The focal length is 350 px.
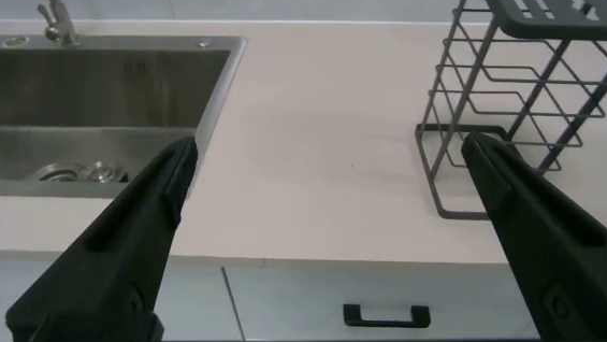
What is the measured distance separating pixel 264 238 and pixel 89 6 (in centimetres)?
68.5

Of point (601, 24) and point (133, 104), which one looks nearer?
point (601, 24)

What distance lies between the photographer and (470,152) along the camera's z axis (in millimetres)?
122

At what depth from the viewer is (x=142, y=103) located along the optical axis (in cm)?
68.5

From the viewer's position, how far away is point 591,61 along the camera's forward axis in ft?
2.05

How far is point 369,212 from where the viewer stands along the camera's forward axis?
1.193 ft

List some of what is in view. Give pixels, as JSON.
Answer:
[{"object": "rack", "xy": [533, 87]}]

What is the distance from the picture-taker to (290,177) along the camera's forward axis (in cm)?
39.9

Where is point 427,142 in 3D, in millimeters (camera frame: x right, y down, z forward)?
(156, -36, 442)

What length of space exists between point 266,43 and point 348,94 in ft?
0.73

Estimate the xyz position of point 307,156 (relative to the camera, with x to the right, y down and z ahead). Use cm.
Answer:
(0.5, -1.7, 42.4)

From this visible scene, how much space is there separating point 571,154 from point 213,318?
49.5cm

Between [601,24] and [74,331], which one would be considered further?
[601,24]

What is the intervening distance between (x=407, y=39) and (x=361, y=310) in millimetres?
516

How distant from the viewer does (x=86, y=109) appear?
69.2 cm

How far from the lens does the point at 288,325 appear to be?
17.89 inches

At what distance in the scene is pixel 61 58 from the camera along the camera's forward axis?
0.64 metres

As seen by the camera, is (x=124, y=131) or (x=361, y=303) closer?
(x=361, y=303)
